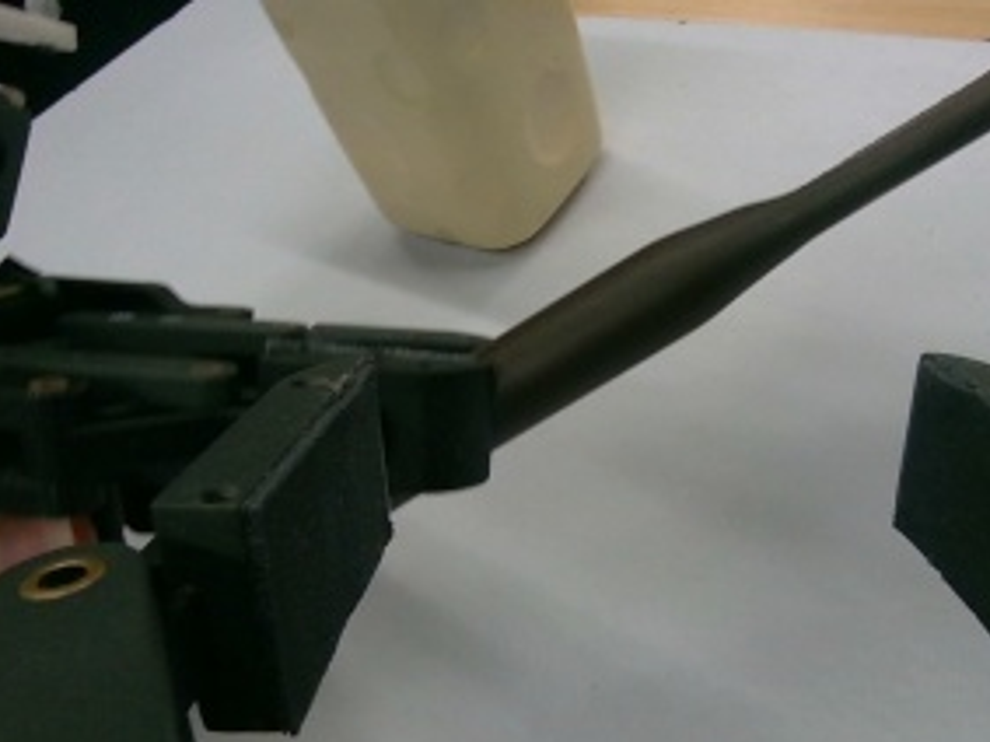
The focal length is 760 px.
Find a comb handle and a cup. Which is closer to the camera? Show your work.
Comb handle: pixel (760, 246), depth ≈ 14.1 cm
Cup: pixel (446, 106), depth ≈ 25.0 cm
Comparison: 14.1 < 25.0
Closer to the camera: comb handle
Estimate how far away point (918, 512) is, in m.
0.100
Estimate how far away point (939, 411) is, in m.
0.094
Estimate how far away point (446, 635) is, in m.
0.216
